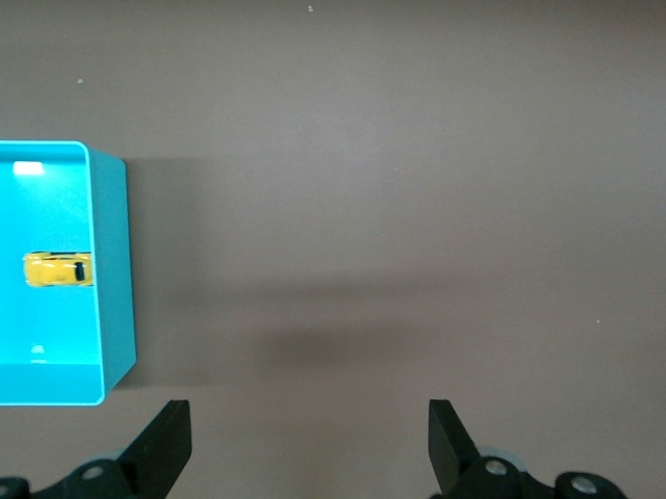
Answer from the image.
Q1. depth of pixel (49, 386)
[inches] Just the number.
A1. 21.1

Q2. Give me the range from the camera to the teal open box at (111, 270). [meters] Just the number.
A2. 0.516

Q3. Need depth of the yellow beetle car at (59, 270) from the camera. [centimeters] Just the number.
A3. 55.1

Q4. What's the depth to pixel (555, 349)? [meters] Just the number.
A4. 0.596

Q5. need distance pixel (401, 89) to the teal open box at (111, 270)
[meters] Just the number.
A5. 0.450

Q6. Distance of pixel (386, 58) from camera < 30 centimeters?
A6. No

